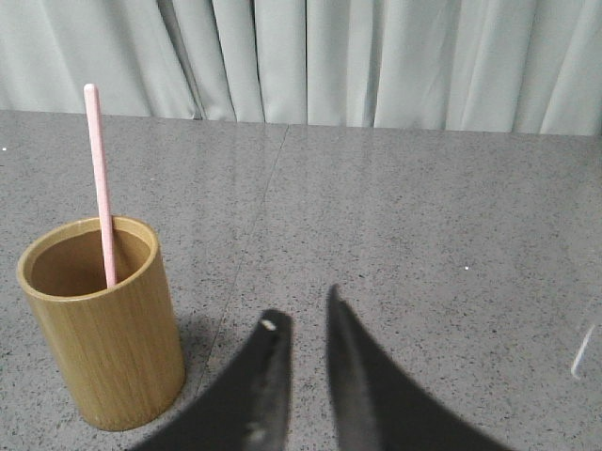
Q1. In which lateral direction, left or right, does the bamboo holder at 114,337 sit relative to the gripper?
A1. Easy: left.

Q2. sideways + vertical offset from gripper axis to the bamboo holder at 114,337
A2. It's 11.4 cm to the left and 9.6 cm down.

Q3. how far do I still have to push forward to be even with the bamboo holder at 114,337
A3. 13.7 cm or so.

